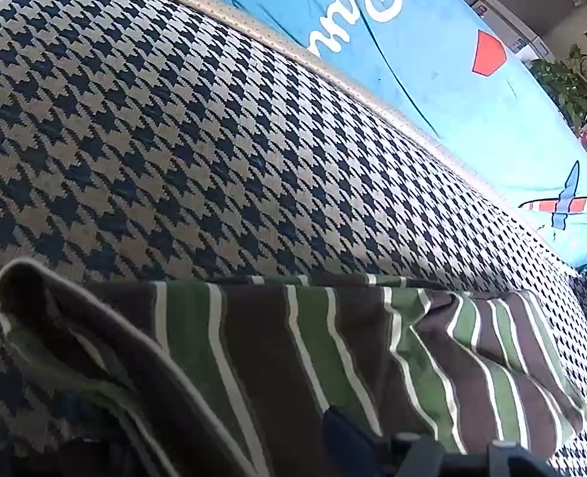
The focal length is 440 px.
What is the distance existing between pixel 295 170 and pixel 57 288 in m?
0.202

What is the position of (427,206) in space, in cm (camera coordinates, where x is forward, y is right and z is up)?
(40.6, 12.8, 3.3)

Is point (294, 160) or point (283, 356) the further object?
point (294, 160)

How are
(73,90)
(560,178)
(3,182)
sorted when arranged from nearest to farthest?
(3,182) < (73,90) < (560,178)

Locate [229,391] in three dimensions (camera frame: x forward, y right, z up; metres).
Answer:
(0.172, -0.026, -0.063)

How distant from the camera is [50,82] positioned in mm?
212

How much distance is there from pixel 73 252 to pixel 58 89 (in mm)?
107

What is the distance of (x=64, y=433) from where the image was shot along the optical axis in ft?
0.406

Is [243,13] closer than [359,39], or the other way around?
[243,13]

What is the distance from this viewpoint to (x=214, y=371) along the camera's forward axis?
0.568ft

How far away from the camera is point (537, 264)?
57.9 cm

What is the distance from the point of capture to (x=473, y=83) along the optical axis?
490 millimetres

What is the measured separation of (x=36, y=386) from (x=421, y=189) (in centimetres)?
37.4

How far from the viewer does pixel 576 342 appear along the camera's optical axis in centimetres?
54.6

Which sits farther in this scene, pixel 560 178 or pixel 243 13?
pixel 560 178

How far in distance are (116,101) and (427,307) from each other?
233mm

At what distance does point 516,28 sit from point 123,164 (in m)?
2.039

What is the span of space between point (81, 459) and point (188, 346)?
0.099 metres

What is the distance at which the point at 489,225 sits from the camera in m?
0.512

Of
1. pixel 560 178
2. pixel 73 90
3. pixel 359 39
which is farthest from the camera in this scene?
pixel 560 178

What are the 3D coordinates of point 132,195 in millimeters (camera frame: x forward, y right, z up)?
(208, -79, 23)

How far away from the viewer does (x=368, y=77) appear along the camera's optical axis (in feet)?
1.519

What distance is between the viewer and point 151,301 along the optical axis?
17.2cm
